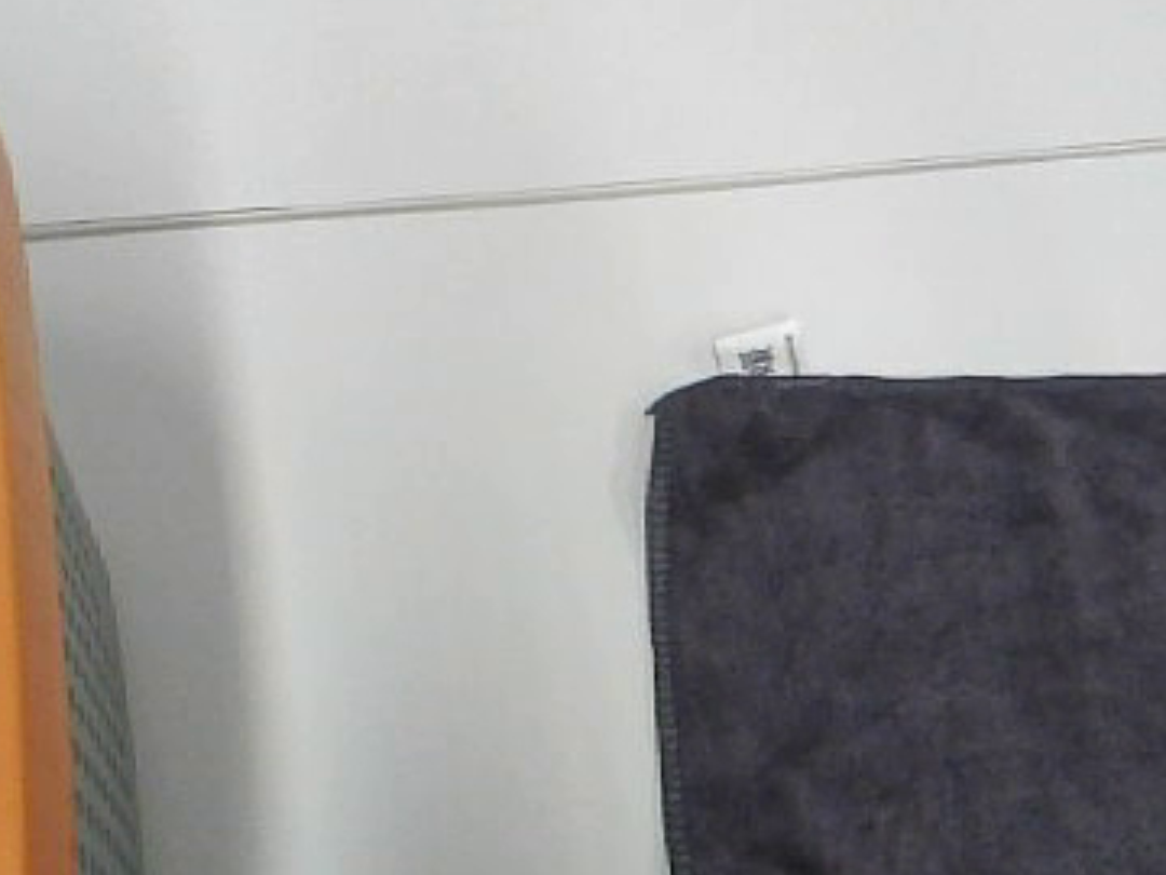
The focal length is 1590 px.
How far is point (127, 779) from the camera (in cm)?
39.3
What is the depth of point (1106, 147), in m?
0.52
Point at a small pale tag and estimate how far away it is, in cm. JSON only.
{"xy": [765, 351], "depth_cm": 47.2}
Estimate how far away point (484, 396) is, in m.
0.46
